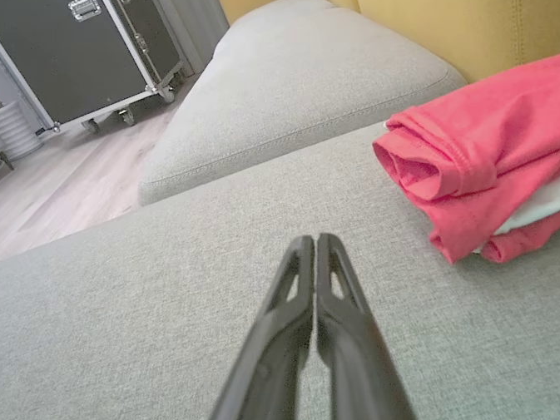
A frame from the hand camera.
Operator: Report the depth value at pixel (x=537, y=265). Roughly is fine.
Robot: roughly 8 inches
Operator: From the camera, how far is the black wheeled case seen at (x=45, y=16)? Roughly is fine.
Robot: roughly 93 inches
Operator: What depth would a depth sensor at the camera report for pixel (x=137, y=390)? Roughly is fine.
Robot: roughly 9 inches
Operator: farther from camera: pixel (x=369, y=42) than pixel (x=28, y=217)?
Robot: no
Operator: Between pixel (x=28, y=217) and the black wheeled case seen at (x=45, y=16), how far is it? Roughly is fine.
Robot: roughly 49 inches
